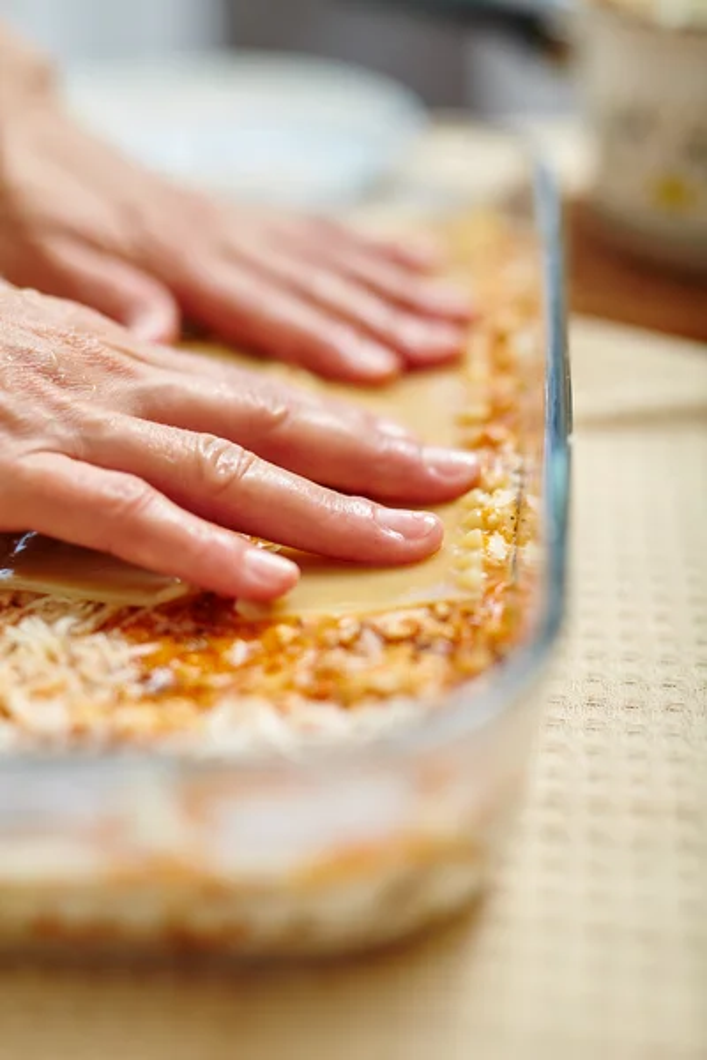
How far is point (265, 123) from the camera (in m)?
0.757
